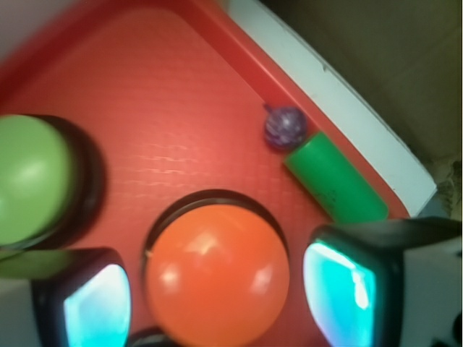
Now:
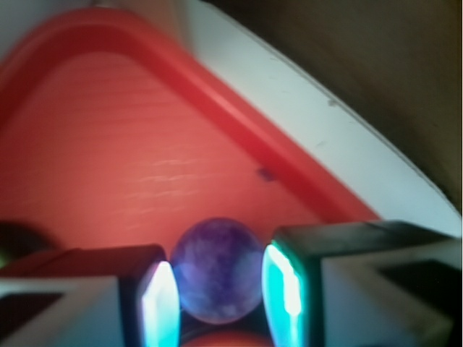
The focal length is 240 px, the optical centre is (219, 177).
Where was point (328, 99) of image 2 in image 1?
[322, 65]
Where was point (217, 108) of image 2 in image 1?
[240, 53]
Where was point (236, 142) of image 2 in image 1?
[250, 83]
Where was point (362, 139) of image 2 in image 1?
[345, 97]
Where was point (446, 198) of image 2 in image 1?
[411, 153]
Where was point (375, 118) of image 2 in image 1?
[357, 84]
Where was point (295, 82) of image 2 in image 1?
[299, 49]
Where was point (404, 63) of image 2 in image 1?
[378, 38]
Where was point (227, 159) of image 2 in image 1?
[242, 95]
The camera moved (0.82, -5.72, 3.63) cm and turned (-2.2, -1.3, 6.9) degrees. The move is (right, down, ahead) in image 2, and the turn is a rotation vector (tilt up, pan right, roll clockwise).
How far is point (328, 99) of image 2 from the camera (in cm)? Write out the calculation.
Match in image 1: (322, 65)
Lens distortion: small
With the camera's turn undone = (322, 65) rotated by (2.2, 1.3, -6.9) degrees = (315, 40)
Disparity in y = 40 − 99 = -59 px
Pixels from centre = 40 − 177 = -137 px
Depth = (focal length × move down − pixels from centre × move ahead) / disparity = (240 × (-5.72) − (-137) × 3.63) / (-59) = (-1372.8 − (-497.31)) / (-59) = -875.49 / (-59) = 14.8 cm
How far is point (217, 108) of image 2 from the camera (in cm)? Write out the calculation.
Match in image 1: (240, 53)
Lens distortion: small
With the camera's turn undone = (240, 53) rotated by (2.2, 1.3, -6.9) degrees = (230, 39)
Disparity in y = 39 − 108 = -69 px
Pixels from centre = 39 − 177 = -138 px
Depth = (focal length × move down − pixels from centre × move ahead) / disparity = (240 × (-5.72) − (-138) × 3.63) / (-69) = (-1372.8 − (-500.94)) / (-69) = -871.86 / (-69) = 12.6 cm
